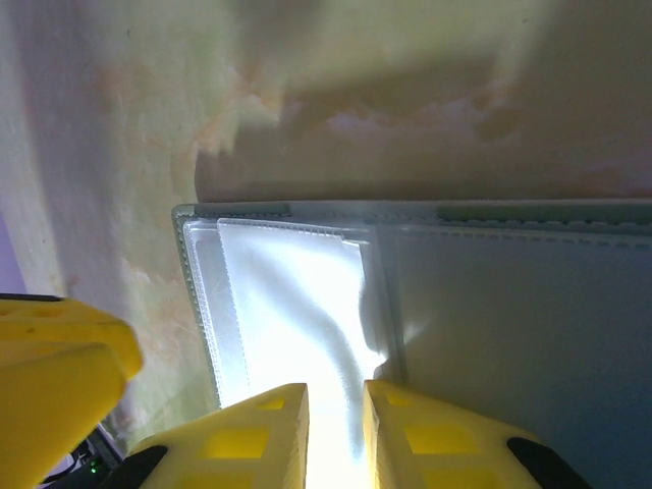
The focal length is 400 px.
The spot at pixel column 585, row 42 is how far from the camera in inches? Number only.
2.2
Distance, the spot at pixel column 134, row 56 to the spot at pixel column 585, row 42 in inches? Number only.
5.8
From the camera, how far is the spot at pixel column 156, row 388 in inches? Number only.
9.0
